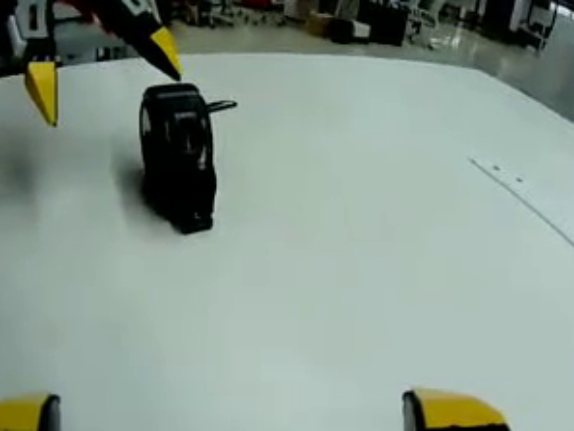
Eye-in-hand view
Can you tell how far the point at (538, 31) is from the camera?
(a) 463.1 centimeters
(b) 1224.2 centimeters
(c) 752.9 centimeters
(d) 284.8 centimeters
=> (a) 463.1 centimeters
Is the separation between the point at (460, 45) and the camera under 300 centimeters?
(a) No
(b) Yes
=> (a) No
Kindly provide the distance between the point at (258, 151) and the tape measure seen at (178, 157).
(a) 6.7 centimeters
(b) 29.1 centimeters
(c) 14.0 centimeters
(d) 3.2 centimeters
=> (c) 14.0 centimeters
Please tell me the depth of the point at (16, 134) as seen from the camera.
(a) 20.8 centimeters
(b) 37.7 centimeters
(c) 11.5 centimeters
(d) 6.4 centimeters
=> (b) 37.7 centimeters
